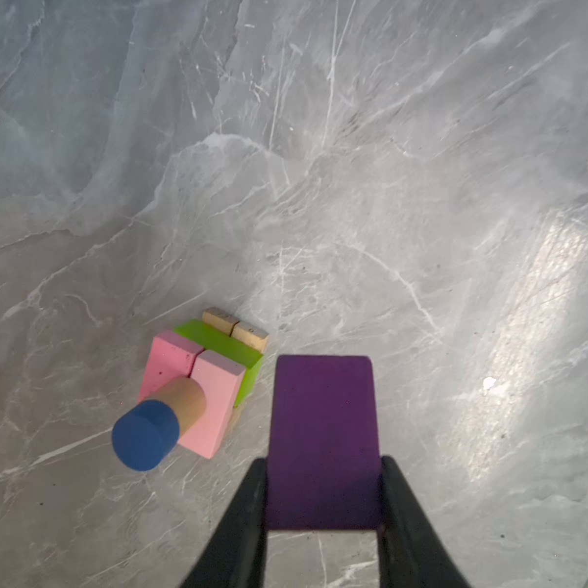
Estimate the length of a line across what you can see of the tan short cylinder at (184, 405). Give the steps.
True span: about 2.9 cm
Edges: (163, 385), (199, 418)
Span in the image = sqrt((199 - 163)^2 + (418 - 385)^2) = 49 px
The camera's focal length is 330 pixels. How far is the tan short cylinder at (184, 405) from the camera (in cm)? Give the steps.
Depth = focal length * true span / span in the image = 330 * 2.9 / 49 = 19.5 cm
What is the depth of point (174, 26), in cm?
24.1
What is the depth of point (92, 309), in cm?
28.5
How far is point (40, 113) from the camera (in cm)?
26.8
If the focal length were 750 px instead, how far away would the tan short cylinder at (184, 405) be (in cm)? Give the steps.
Depth = focal length * true span / span in the image = 750 * 2.9 / 49 = 44.4 cm
